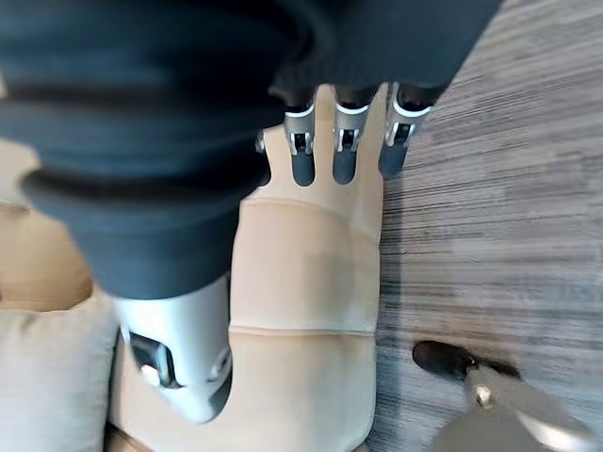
<question>Assess if the point at (317, 397) is at a larger distance from the camera than the point at (398, 187). True or false?</question>
<answer>False</answer>
<question>Does the point at (207, 296) lie farther from the camera than the point at (71, 347)? True or false?</question>
<answer>False</answer>
<question>depth from camera for the point at (268, 361)
In inches, please.</question>
<answer>15.4</answer>
<question>Compute the depth of the point at (358, 294) in camera coordinates. In inches, please.</question>
<answer>19.9</answer>
<question>Checking: how far is the point at (281, 315) from my camera right now (inches)?</question>
<answer>16.1</answer>
<question>Distance, the point at (207, 296) to the point at (281, 315) (inches)?</question>
<answer>14.2</answer>
